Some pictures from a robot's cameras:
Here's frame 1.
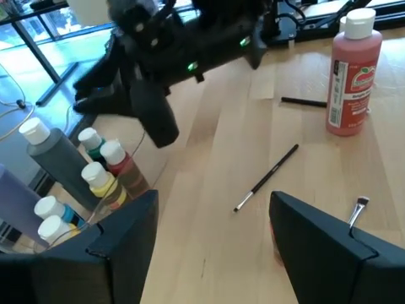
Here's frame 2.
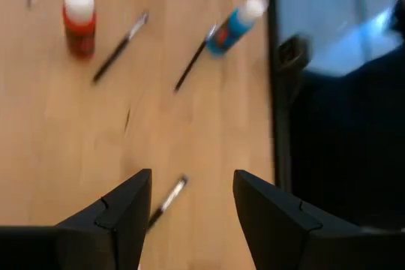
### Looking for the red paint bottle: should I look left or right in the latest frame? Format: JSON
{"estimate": "left"}

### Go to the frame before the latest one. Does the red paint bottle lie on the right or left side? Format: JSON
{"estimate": "left"}

